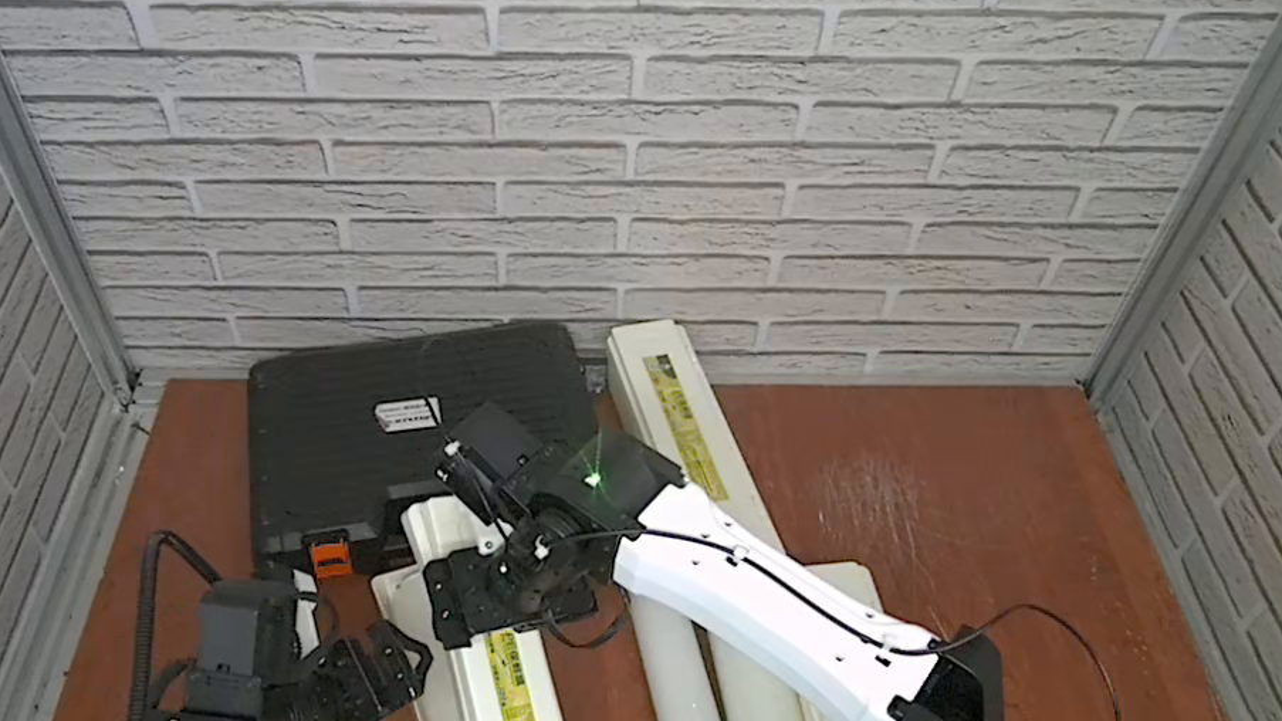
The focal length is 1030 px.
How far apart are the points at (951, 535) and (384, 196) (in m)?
0.70
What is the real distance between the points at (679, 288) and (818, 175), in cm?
20.1
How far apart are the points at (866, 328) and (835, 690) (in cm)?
76.5
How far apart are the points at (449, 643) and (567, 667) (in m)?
0.28
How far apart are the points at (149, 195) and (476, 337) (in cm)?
37.9
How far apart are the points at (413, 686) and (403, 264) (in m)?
0.56
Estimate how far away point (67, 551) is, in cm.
113.3
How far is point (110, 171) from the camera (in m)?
1.05
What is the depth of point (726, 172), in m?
1.06
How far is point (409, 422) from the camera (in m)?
1.09
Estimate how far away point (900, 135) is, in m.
1.03
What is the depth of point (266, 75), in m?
0.98
